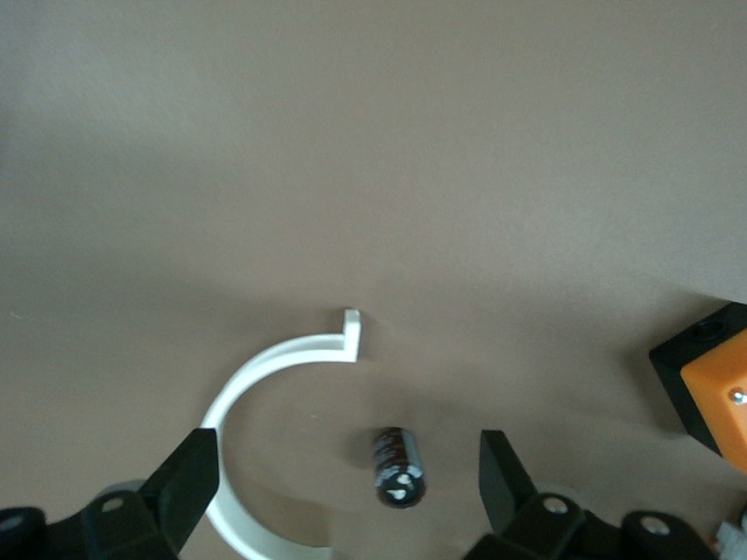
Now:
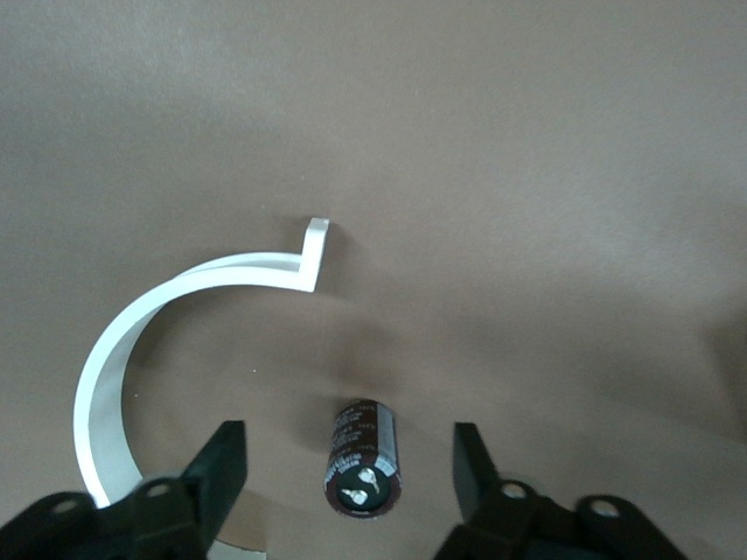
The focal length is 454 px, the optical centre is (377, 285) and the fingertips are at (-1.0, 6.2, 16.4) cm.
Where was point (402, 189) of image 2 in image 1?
[406, 283]
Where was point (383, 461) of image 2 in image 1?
[412, 468]
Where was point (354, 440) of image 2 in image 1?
[392, 457]
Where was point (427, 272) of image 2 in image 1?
[428, 336]
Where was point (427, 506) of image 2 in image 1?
[443, 497]
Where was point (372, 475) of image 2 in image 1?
[407, 478]
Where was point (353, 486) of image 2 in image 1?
[395, 487]
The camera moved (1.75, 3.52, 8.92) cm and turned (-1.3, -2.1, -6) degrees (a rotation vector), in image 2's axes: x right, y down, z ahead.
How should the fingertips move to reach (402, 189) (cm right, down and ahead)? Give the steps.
Match in image 1: (406, 283)
Lens distortion: small
Without the rotation = (406, 283) rotated by (1.3, 2.1, 6) degrees = (423, 277)
Shift in y = 277 - 189 = 88 px
Pixels from centre = 277 - 285 = -8 px
Depth = (focal length × move down - pixels from centre × move ahead) / shift = (454 × 3.52 - (-8) × 8.92) / 88 = (1598.08 - (-71.36)) / 88 = 1669.44 / 88 = 19.0 cm
Right of the camera = (x - centre x) × depth / focal length = (402 - 377) × 19.0 / 454 = 1.0 cm
Down from the camera = (y - centre y) × depth / focal length = (189 - 285) × 19.0 / 454 = -4.0 cm
Offset = (right, down, depth) - fingertips = (1.0, -4.0, 19.0) - (-1.0, 6.2, 16.4) = (2.0, -10.2, 2.6) cm
Is that point where the fingertips would close? no
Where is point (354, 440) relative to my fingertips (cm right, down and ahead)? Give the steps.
Match in image 1: (392, 457)
Lens distortion: small
Without the rotation = (392, 457) rotated by (1.3, 2.1, 6) degrees = (391, 447)
Shift in x = 391 - 354 = 37 px
Pixels from centre = 391 - 377 = 14 px
Depth = (focal length × move right - pixels from centre × move ahead) / shift = (454 × 1.75 - 14 × 8.92) / 37 = (794.5 - 124.88) / 37 = 669.62 / 37 = 18.1 cm
Right of the camera = (x - centre x) × depth / focal length = (354 - 377) × 18.1 / 454 = -0.9 cm
Down from the camera = (y - centre y) × depth / focal length = (440 - 285) × 18.1 / 454 = 6.2 cm
Offset = (right, down, depth) - fingertips = (-0.9, 6.2, 18.1) - (-1.0, 6.2, 16.4) = (0.1, 0.0, 1.7) cm
Is that point where the fingertips would close? no
